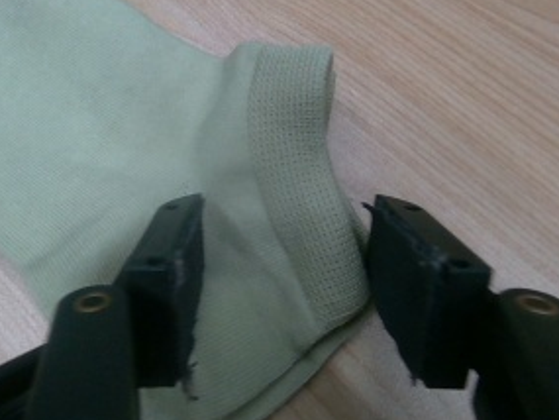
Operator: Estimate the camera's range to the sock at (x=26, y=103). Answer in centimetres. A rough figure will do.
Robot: 12 centimetres.
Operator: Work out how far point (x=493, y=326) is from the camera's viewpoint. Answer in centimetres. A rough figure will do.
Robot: 7 centimetres.
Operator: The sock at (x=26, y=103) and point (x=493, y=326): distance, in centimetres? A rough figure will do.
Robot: 13 centimetres.
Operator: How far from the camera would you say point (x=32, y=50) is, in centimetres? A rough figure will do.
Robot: 12 centimetres.
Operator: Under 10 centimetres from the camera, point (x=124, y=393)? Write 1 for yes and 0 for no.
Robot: 1
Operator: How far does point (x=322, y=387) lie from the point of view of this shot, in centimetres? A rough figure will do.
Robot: 11 centimetres.
